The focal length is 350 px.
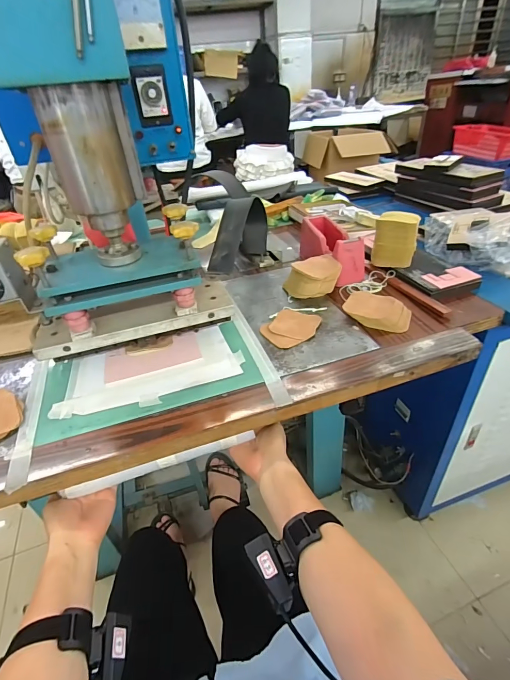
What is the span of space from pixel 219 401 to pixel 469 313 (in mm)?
470

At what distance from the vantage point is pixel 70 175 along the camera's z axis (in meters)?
0.435

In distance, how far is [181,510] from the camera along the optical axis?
3.804 ft

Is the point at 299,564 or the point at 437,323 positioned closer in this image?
the point at 299,564

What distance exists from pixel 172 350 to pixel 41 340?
198mm

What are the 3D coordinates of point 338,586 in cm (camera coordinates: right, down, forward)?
(7.8, 23.0, 33.0)

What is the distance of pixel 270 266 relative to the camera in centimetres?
84.3

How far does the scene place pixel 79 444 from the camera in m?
0.453

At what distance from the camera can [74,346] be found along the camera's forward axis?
0.525 metres

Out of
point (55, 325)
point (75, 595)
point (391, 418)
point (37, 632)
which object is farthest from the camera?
point (391, 418)

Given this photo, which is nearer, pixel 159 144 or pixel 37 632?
pixel 37 632

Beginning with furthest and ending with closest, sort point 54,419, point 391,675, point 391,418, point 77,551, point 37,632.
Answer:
1. point 391,418
2. point 54,419
3. point 77,551
4. point 37,632
5. point 391,675

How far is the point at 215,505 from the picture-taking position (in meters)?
1.047

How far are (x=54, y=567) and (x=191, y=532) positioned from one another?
0.774 metres

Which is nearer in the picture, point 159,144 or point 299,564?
point 299,564

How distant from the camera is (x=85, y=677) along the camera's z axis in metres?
0.313

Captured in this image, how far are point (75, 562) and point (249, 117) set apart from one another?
249.6 centimetres

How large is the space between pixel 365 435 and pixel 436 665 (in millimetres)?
879

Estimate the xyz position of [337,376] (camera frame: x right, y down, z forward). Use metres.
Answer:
(0.120, 0.054, 0.513)

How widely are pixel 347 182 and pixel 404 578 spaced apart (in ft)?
4.101

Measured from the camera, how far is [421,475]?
977 millimetres

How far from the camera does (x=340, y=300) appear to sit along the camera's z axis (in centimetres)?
70.0

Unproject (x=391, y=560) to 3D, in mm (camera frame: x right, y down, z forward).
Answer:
(398, 642, 1031)
